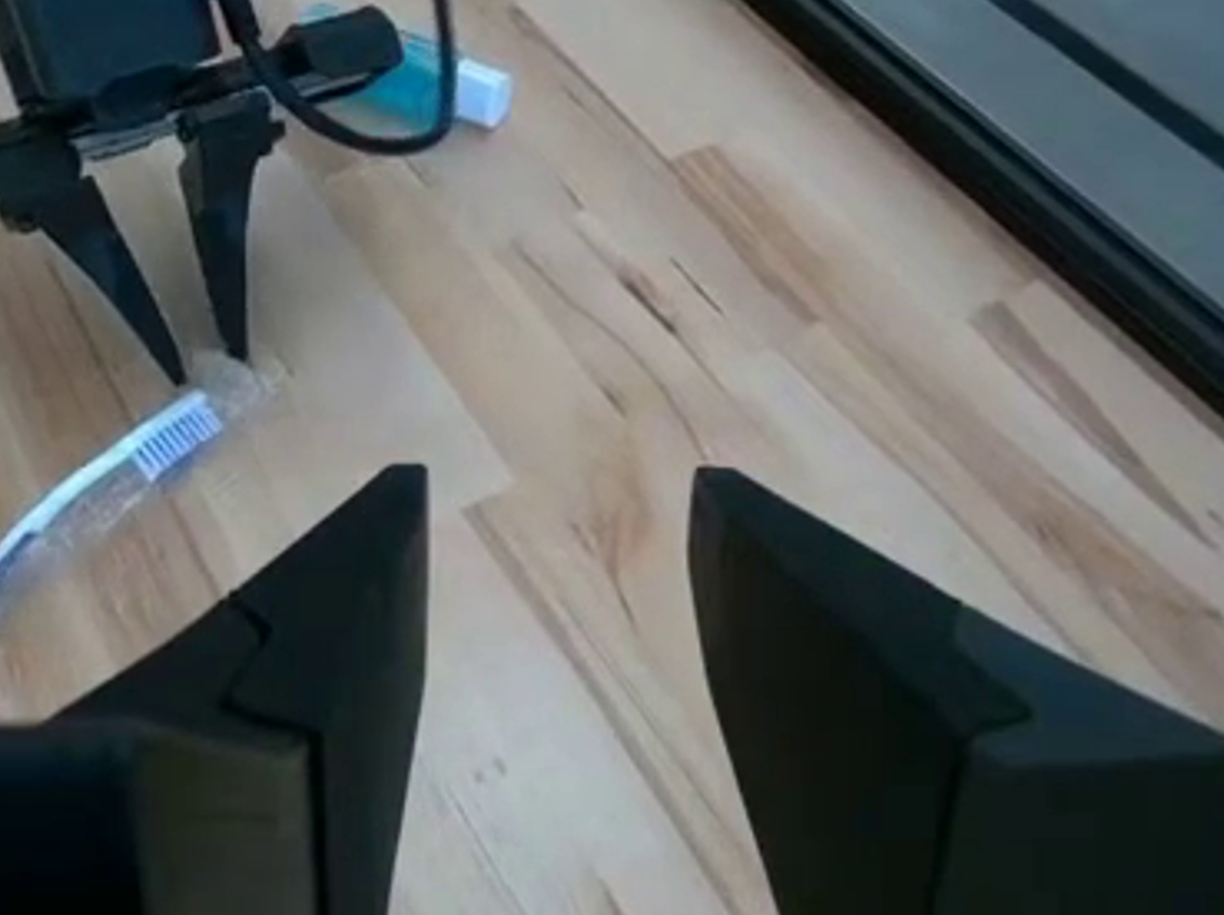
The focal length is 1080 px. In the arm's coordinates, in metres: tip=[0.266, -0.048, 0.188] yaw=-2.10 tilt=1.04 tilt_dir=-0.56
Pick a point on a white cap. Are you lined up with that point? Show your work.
White cap: pixel (482, 84)
Spot straight below the gripper: (467, 911)
Gap right in the picture ~ 0.006 m
Gap up in the picture ~ 0.286 m
Picture right, in the arm's axes = (cos(yaw), sin(yaw)) = (cos(-2.10), sin(-2.10)) = (-0.505, -0.863)
Picture up, in the arm's axes = (-sin(yaw), cos(yaw)) = (0.863, -0.505)
Move = gap right * picture right + gap up * picture up = 0.006 * (-0.505, -0.863) + 0.286 * (0.863, -0.505) = (0.244, -0.150) m
New position = tip + move = (0.266, -0.048) + (0.244, -0.150) = (0.510, -0.198) m
Distance to move = sqrt(0.244**2 + (-0.150)**2) = 0.286 m
Lined up (within 0.02 m)? 0.286 >= 0.02, so no
